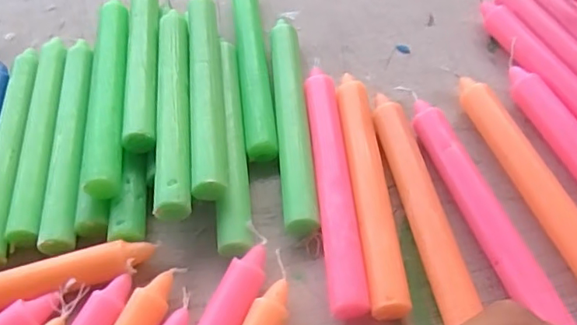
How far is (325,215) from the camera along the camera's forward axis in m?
0.296

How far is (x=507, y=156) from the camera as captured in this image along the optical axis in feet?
1.025

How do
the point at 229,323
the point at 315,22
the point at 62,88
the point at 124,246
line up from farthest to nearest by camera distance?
the point at 315,22, the point at 62,88, the point at 124,246, the point at 229,323

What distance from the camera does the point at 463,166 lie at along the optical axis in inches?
12.04

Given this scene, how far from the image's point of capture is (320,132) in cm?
33.1

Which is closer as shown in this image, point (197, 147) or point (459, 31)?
point (197, 147)

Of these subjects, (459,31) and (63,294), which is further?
(459,31)

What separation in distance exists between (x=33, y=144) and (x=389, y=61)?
238 mm

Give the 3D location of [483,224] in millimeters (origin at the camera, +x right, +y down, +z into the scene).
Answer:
(101, 32, 287)

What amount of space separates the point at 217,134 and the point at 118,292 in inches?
3.99

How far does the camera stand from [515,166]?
307 mm

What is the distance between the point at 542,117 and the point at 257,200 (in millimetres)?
173

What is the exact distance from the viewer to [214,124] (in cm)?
32.3

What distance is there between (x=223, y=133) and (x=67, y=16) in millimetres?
211

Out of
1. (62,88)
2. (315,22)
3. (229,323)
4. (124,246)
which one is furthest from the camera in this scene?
(315,22)

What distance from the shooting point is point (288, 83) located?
1.177 ft

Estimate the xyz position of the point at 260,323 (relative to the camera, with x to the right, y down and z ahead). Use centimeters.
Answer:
(-1.3, 7.5, 26.0)

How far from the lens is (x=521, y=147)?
1.014ft

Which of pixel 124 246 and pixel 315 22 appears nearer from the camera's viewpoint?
pixel 124 246

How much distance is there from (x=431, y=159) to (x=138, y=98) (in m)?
0.178

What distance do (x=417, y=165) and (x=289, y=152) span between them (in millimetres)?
73

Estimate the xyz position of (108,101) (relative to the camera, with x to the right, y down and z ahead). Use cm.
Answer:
(-10.9, -3.7, 33.7)

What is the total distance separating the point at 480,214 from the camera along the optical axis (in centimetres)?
29.0
